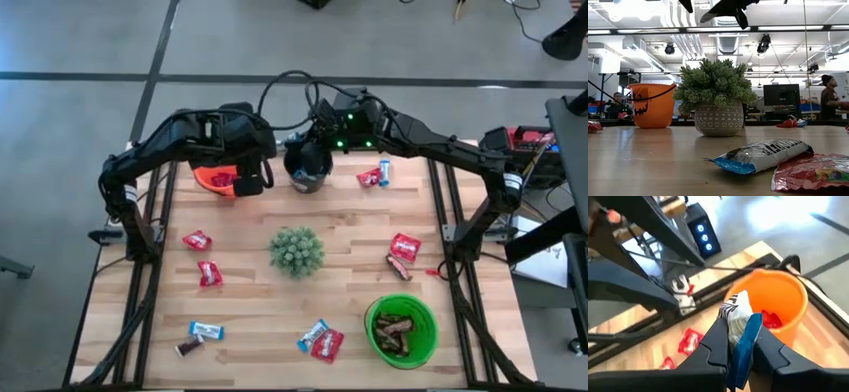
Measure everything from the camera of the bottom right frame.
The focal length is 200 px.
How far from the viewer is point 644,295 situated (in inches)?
5.71

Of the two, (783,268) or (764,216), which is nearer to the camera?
(783,268)

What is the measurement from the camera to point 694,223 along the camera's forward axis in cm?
206.5

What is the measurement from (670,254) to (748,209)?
4.524ft

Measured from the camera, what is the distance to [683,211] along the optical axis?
140.6cm

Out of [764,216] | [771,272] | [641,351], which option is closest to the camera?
[771,272]

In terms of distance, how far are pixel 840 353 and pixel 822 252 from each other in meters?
1.644

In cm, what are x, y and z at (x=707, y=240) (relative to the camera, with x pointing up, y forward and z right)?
(59.5, 225.1, -11.9)

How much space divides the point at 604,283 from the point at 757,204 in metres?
3.159

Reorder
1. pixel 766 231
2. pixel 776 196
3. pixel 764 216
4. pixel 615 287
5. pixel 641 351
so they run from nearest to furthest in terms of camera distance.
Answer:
1. pixel 615 287
2. pixel 641 351
3. pixel 766 231
4. pixel 764 216
5. pixel 776 196

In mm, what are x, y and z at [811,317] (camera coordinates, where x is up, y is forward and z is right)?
(-58, 483, 227)

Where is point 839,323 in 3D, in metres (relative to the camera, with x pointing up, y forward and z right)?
(-0.065, 0.438, 0.270)

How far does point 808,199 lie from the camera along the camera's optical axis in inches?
100.35

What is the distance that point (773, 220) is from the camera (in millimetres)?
2486

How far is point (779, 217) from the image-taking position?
2486 millimetres

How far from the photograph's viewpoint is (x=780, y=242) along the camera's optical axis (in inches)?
83.62

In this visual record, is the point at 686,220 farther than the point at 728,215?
No

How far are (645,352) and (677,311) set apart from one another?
150mm

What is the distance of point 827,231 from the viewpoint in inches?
78.47

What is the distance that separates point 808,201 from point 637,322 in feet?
8.648

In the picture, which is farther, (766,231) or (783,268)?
(766,231)

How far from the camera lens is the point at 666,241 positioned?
0.132 meters

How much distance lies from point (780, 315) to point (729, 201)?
3.338 metres
